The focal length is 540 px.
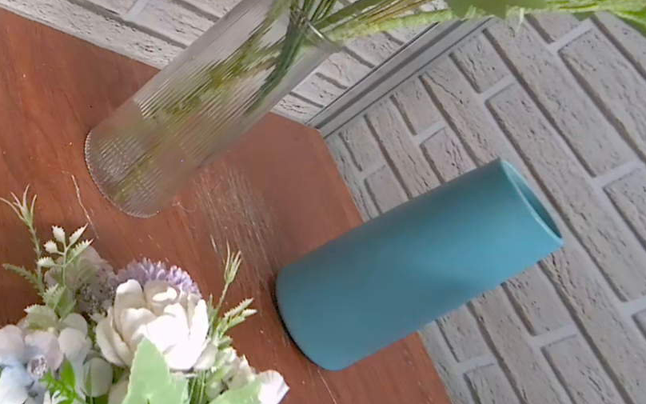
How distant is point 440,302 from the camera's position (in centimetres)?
49.2

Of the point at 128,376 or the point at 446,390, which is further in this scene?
the point at 446,390

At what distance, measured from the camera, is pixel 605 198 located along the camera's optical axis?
2.439 ft

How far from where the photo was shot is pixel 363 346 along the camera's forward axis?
20.39 inches

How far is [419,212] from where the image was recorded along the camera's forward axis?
1.590ft

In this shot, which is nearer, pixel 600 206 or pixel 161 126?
pixel 161 126

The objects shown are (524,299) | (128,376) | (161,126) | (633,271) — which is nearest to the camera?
(128,376)

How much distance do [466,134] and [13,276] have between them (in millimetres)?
647

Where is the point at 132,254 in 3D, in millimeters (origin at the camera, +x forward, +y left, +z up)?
(400, 146, -39)

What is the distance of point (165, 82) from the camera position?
1.250 ft

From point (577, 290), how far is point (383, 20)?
1.594ft

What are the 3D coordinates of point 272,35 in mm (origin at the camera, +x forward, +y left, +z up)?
(351, 34, 100)

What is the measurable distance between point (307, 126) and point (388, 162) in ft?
0.417

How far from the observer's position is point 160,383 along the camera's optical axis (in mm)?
246

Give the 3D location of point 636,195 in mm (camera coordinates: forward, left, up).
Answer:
(731, -313, 13)

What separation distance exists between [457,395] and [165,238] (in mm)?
496

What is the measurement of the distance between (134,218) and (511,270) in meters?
0.286

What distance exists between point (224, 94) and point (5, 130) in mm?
162

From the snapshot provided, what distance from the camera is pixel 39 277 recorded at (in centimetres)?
26.4

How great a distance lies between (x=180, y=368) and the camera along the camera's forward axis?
0.254 m

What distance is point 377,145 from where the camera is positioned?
2.880 feet

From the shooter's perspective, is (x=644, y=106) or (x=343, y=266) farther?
(x=644, y=106)

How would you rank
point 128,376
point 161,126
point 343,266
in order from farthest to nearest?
1. point 343,266
2. point 161,126
3. point 128,376
